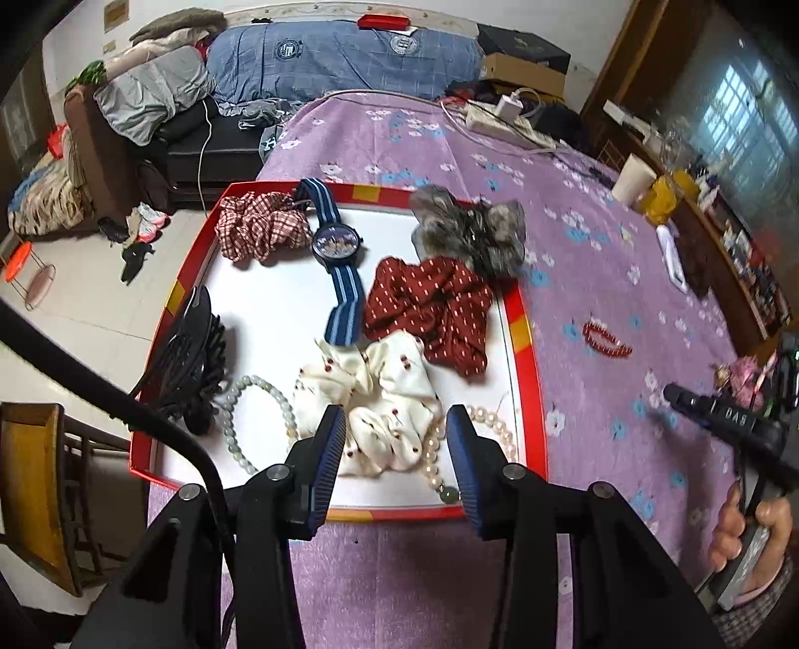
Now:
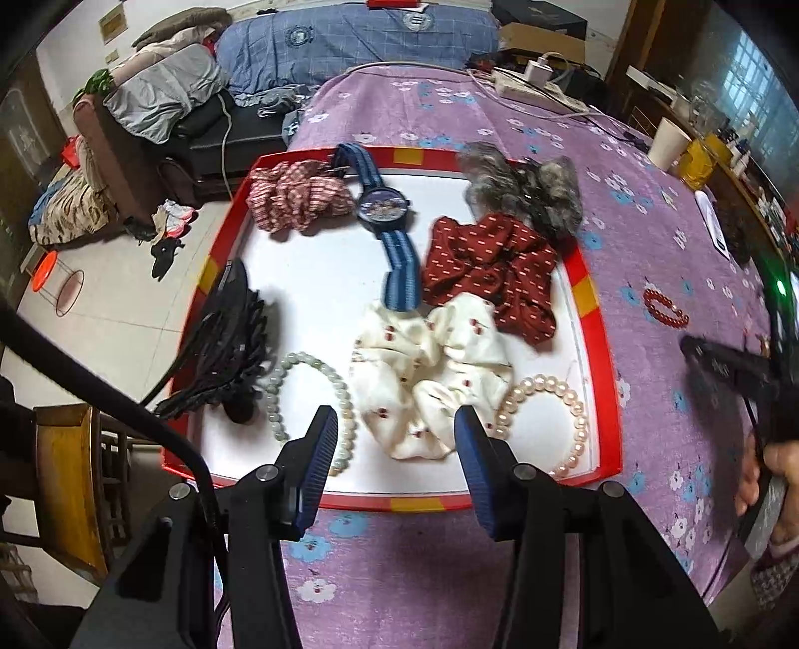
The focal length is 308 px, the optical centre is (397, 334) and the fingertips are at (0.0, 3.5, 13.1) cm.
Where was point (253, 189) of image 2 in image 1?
[221, 218]
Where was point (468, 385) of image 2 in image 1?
[396, 413]
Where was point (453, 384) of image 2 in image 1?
[384, 411]
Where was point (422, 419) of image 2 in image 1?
[355, 441]
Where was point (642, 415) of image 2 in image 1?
[576, 444]
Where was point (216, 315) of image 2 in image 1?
[182, 336]
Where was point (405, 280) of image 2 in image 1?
[348, 316]
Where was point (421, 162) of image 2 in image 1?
[377, 199]
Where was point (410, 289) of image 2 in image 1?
[350, 325]
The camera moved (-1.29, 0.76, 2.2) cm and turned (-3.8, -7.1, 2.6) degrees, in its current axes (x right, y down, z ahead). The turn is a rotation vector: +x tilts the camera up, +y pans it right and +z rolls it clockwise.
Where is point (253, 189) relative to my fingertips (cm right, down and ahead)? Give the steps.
Same point in image 1: (221, 218)
Lens distortion: too large to triangulate
Depth by eye ≈ 20.5 cm
Right of the camera ≈ -11.4 cm
Down from the camera ≈ -11.5 cm
Offset = (right, down, depth) − fingertips = (-11.4, -11.5, 20.5) − (0.0, 3.5, 13.1) = (-11.4, -15.0, 7.4) cm
Between the fingers? no
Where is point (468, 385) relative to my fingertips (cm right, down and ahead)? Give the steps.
Same point in image 1: (396, 413)
Lens distortion: small
With the camera's turn undone = (396, 413) rotated by (3.8, 7.1, -2.6) degrees = (437, 391)
Disparity in x = 437 − 468 = -31 px
Pixels from centre = 437 − 397 = 40 px
Depth = (focal length × move right − pixels from centre × move ahead) / disparity = (308 × (-1.29) − 40 × 2.2) / (-31) = (-397.32 − 88) / (-31) = -485.32 / (-31) = 15.7 cm
Right of the camera = (x − centre x) × depth / focal length = (468 − 397) × 15.7 / 308 = 3.6 cm
Down from the camera = (y − centre y) × depth / focal length = (385 − 334) × 15.7 / 308 = 2.6 cm
Offset = (right, down, depth) − fingertips = (3.6, 2.6, 15.7) − (0.0, 3.5, 13.1) = (3.6, -0.9, 2.6) cm
Between the fingers? no
